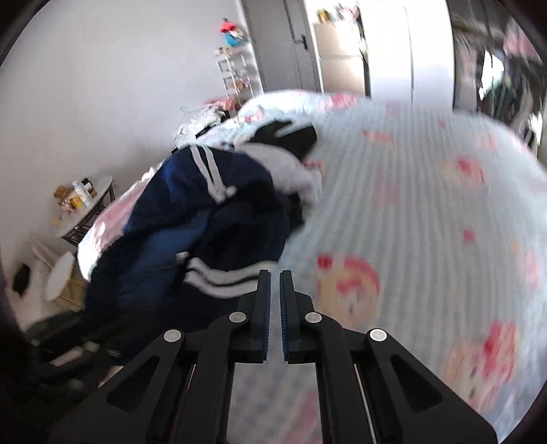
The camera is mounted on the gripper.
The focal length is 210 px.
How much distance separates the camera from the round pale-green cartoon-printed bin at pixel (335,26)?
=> No round pale-green cartoon-printed bin in this image
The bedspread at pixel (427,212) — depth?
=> 42.3cm
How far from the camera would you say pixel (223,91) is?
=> 176.7cm
